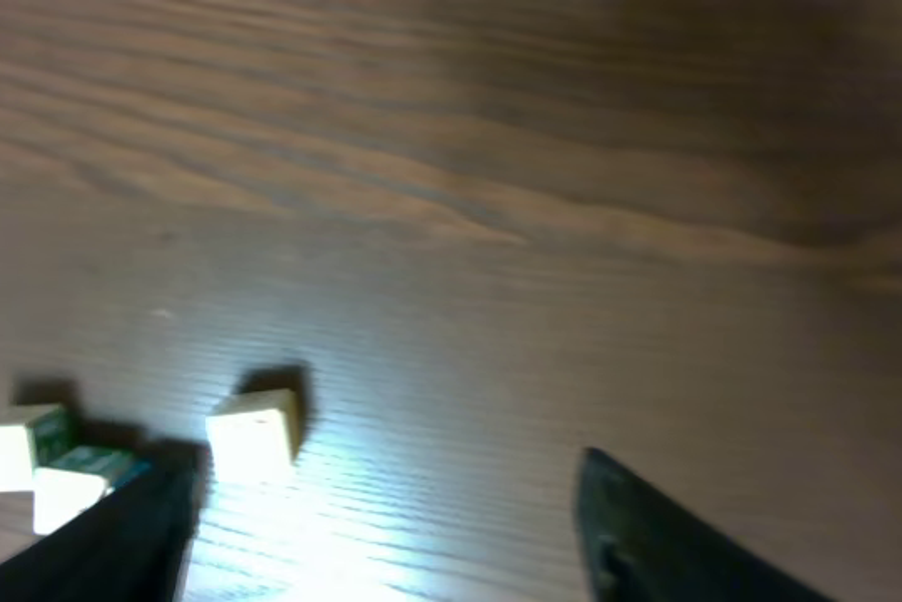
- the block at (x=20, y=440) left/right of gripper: left
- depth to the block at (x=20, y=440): 9.1 inches
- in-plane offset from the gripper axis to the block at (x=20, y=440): left: 6.0 inches and down: 3.2 inches
